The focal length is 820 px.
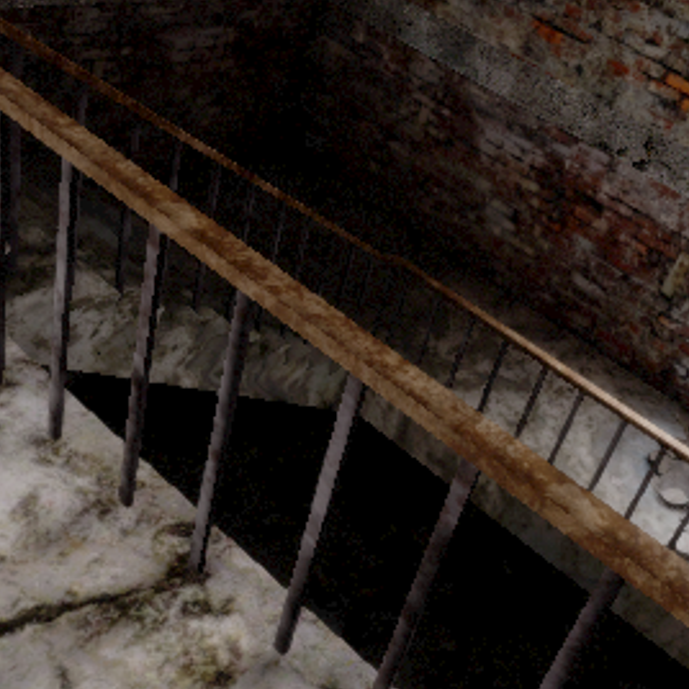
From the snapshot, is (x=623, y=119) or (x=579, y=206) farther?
(x=579, y=206)

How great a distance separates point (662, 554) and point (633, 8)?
451 centimetres

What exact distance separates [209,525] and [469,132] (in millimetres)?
4632

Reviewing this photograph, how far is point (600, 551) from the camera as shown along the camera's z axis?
1148mm

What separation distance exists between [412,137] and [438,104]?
0.38m

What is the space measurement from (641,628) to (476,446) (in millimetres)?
3799

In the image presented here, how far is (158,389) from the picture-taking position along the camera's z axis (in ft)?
23.3

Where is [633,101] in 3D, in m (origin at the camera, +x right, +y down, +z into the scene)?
(1.88, -1.58, 4.94)

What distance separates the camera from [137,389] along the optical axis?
1.87 m

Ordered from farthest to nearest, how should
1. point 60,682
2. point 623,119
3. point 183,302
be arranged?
1. point 623,119
2. point 183,302
3. point 60,682

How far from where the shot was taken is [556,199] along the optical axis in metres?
5.61

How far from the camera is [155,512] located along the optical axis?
2.09 m

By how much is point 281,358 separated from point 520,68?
8.86 ft

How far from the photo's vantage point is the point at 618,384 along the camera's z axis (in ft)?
18.4

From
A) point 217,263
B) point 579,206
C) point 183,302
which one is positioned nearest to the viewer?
point 217,263

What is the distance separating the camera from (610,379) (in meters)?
5.64

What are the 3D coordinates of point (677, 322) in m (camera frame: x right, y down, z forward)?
(2.29, -0.15, 5.32)

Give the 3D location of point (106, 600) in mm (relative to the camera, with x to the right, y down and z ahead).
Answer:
(-454, 505, 1914)

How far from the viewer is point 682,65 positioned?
4.63 meters

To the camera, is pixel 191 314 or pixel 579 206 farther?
pixel 579 206

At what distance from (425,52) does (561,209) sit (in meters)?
1.57

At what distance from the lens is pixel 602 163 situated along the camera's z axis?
17.2ft
